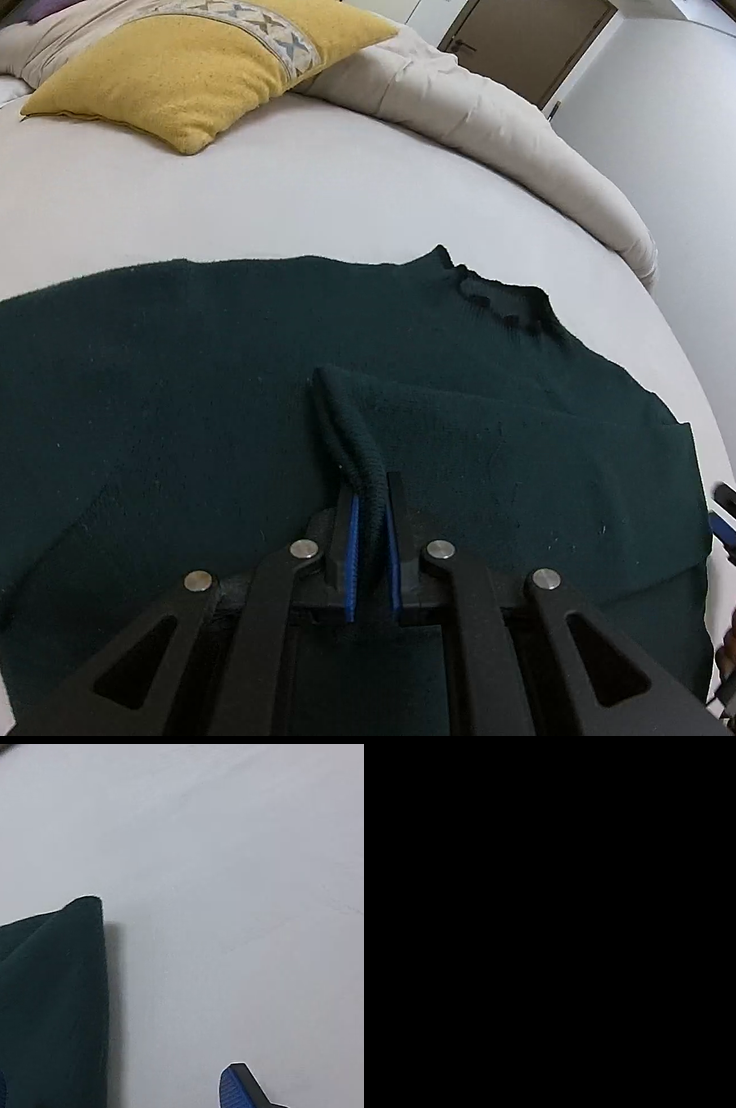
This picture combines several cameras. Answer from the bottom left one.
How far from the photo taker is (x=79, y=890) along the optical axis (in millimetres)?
253

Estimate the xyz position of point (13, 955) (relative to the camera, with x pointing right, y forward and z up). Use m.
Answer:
(-0.095, 0.203, -0.015)

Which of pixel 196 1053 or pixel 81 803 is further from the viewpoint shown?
pixel 81 803

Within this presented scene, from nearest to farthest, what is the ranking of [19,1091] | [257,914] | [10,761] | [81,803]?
[19,1091] → [257,914] → [81,803] → [10,761]

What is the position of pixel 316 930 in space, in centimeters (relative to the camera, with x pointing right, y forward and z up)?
(6.5, 17.6, -0.1)

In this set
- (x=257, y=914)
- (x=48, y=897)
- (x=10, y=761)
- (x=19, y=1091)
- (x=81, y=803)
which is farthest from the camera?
(x=10, y=761)

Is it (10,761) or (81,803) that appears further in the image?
(10,761)

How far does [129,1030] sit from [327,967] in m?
0.097

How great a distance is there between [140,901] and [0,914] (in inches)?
4.93

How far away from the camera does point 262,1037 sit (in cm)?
15.5

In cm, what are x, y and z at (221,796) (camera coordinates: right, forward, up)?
(3.0, 26.2, 9.2)

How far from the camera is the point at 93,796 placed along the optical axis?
0.330 m

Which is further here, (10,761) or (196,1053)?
(10,761)

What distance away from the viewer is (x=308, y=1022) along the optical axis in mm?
152

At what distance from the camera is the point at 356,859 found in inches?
7.58

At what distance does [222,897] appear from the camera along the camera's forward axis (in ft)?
0.679

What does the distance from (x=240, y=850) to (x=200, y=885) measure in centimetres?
3.3

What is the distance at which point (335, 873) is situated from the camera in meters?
0.192

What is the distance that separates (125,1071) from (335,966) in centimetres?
10.7

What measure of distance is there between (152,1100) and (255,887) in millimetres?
119

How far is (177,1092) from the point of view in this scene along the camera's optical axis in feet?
0.497

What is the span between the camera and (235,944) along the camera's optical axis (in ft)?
0.613

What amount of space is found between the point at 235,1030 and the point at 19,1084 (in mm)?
102
